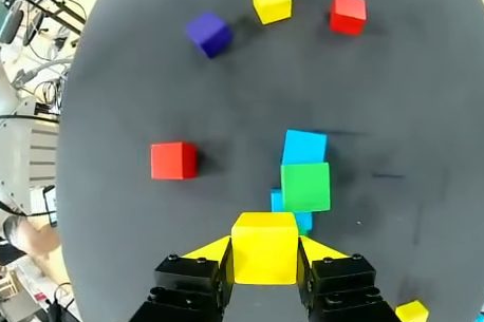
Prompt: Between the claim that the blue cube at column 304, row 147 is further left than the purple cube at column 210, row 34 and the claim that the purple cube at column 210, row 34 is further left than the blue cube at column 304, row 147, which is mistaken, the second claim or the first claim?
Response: the first claim

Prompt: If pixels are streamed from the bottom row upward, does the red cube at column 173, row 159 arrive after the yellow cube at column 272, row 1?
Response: no

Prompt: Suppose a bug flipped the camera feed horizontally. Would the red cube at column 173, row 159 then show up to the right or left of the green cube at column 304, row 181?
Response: right

